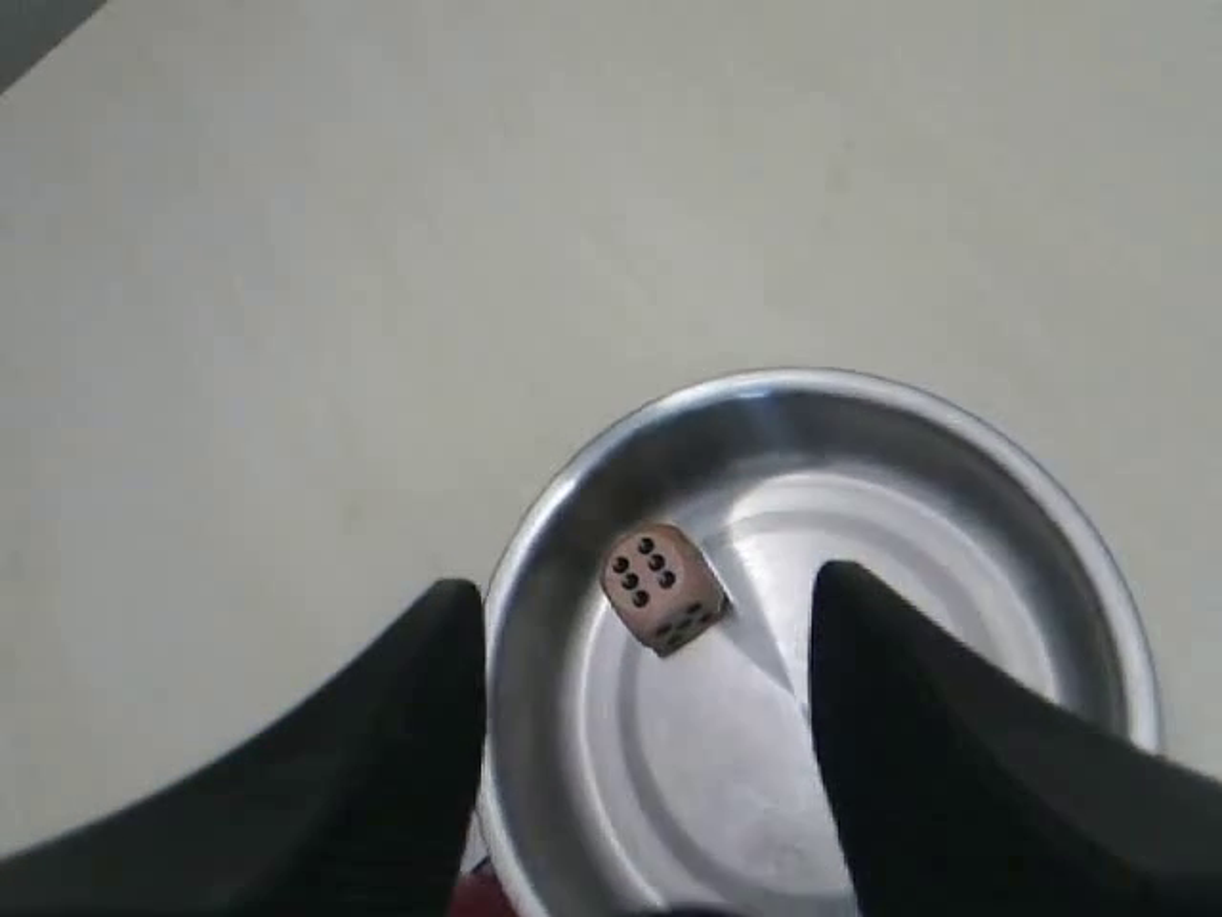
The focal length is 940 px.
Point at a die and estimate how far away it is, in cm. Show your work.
Location: (663, 591)
Endpoints: (626, 533), (695, 637)
Size in the image = √((695 - 626)² + (637 - 533)²) = 125 px
True size ≈ 3.9 cm
Distance = focal length · true size / size in the image = 940 · 3.9 / 125 = 29.3 cm
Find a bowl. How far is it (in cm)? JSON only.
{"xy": [652, 782], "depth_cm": 29.0}
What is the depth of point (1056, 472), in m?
0.288
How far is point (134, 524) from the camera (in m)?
0.401
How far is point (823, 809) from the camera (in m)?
0.273
